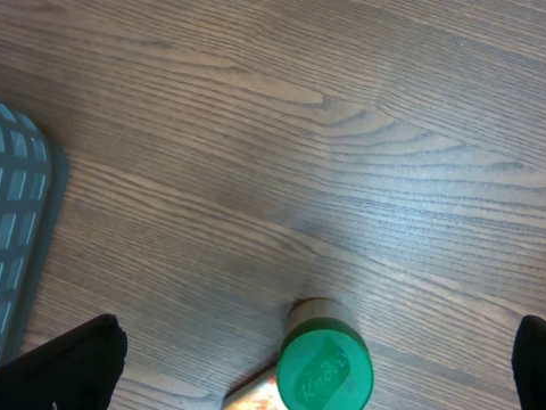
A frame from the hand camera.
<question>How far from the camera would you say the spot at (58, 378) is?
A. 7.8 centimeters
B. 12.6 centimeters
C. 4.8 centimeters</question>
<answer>A</answer>
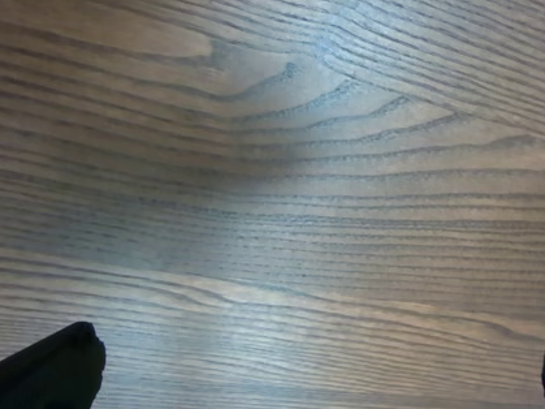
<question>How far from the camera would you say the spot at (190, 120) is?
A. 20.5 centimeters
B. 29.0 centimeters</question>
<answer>A</answer>
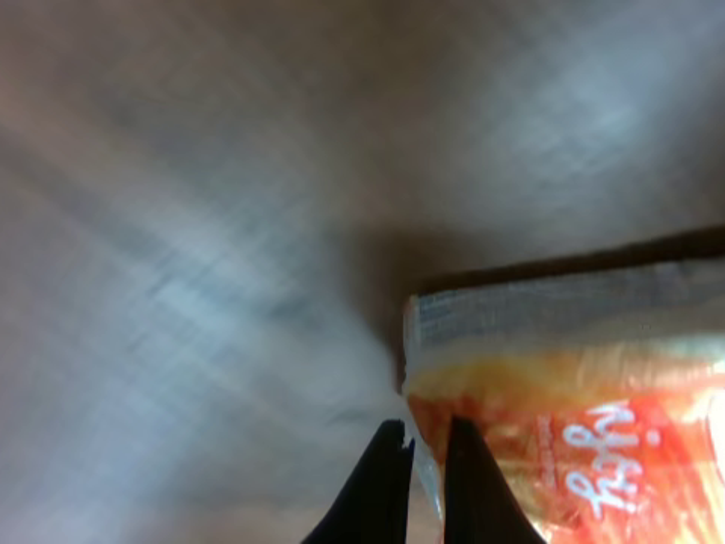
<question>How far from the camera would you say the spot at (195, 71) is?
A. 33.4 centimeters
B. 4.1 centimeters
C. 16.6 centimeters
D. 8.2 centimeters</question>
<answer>D</answer>
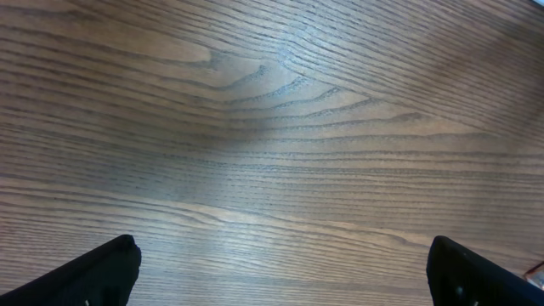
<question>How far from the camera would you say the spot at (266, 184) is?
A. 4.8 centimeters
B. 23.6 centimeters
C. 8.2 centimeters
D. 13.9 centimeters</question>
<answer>B</answer>
